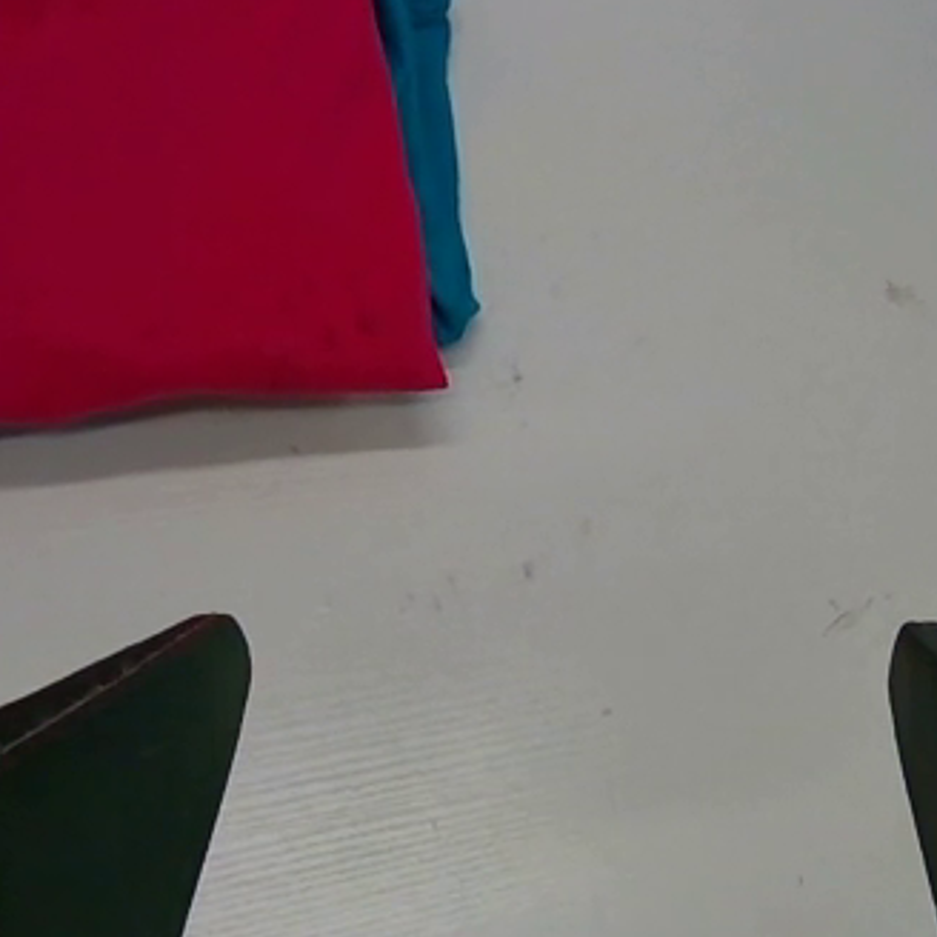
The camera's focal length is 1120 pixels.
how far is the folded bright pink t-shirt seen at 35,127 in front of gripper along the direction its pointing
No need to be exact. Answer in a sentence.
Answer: Counting only the direction the gripper points, the folded bright pink t-shirt seen at 35,127 is ahead of the jaw tips by 26 cm.
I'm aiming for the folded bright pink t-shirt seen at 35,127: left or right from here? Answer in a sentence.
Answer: In the photo, the folded bright pink t-shirt seen at 35,127 is found to the left of the gripper.
